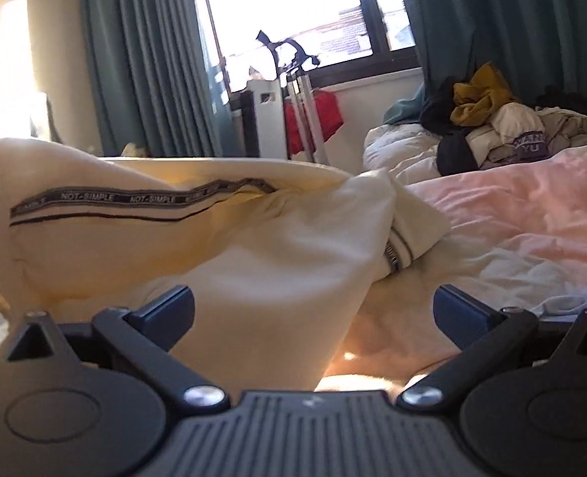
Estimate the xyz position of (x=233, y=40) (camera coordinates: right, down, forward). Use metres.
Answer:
(-0.328, -1.021, 1.733)

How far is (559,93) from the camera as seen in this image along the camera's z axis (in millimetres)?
996

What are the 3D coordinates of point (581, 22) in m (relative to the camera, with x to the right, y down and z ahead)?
(1.212, -0.877, 1.020)

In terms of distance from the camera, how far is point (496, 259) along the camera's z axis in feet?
1.175

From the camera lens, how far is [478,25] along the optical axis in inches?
46.19

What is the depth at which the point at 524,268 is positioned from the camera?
0.330 metres

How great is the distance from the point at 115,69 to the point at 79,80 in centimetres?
25.7

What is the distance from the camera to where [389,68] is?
151.1cm

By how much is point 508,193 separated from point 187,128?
164.3 cm

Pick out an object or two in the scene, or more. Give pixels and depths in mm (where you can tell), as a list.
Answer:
- bed (560, 210): 375 mm
- cream sweater (218, 250)

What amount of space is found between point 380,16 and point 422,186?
135.3 centimetres

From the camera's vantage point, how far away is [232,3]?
1.657 metres

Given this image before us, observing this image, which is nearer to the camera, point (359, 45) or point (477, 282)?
point (477, 282)

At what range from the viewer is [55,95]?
1618 millimetres

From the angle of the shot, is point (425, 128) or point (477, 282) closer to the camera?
point (477, 282)

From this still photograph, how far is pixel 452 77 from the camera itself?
1.243 metres

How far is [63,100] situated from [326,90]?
1438 mm

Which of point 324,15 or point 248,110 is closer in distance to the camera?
point 248,110
